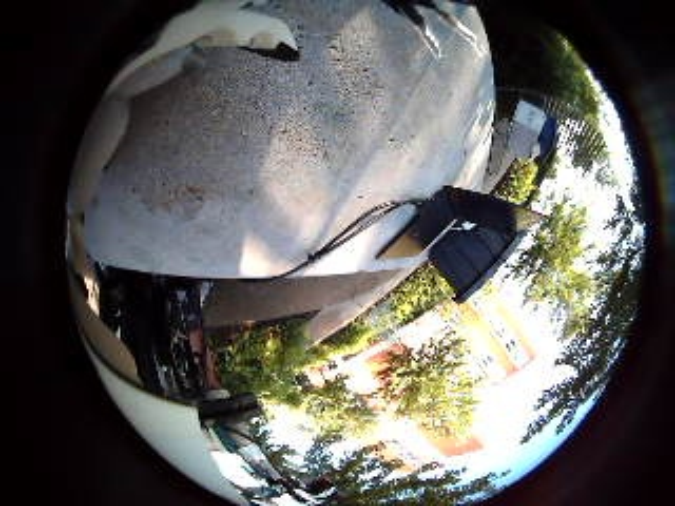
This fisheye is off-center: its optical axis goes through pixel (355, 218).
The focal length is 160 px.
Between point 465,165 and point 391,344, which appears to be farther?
point 391,344

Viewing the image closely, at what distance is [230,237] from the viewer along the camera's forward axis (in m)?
0.145

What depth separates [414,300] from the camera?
13.444 ft

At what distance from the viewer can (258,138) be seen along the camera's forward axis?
0.097 m

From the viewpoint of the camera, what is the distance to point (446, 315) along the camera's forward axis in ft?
14.460

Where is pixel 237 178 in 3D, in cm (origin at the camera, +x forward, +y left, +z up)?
(10.9, 9.7, 4.7)

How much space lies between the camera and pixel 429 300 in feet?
12.777

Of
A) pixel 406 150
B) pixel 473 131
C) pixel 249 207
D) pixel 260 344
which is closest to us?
pixel 249 207

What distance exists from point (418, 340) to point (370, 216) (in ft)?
19.547

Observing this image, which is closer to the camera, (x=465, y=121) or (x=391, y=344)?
(x=465, y=121)

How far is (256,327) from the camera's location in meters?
1.515

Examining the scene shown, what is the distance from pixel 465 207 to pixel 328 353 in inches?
233.98

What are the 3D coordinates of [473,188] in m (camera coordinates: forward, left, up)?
(0.531, -0.491, 0.187)

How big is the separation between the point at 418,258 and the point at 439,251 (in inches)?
4.80

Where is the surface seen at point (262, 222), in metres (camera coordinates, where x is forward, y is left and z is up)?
(0.157, 0.098, 0.013)

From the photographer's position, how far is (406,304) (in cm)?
420.7

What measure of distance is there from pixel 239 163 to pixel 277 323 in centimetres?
220.5

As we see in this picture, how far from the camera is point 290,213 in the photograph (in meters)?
0.170

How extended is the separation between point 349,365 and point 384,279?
12.670 feet

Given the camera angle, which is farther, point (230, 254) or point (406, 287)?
point (406, 287)

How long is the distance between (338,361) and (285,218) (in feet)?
20.283

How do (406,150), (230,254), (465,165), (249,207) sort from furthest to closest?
(465,165) > (406,150) > (230,254) > (249,207)

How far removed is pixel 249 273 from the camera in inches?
7.99
